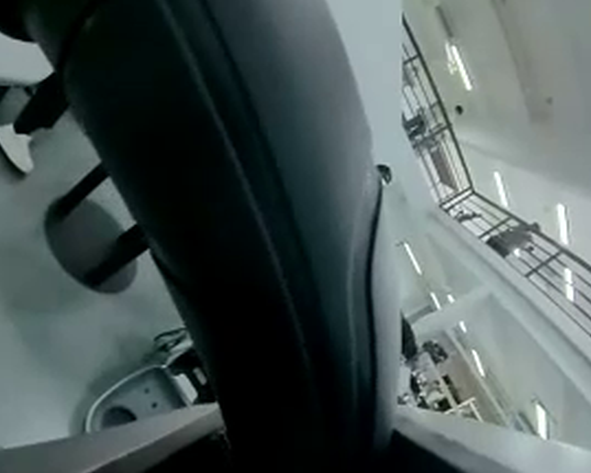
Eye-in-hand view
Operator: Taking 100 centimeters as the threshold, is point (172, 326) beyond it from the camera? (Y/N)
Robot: Y
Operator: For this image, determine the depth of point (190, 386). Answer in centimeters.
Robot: 139.8
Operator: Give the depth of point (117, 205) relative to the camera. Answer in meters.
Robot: 1.989
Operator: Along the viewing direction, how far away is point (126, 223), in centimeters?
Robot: 198.5
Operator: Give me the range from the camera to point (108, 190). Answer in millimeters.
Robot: 1987
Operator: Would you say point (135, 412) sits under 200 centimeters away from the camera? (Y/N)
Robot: Y
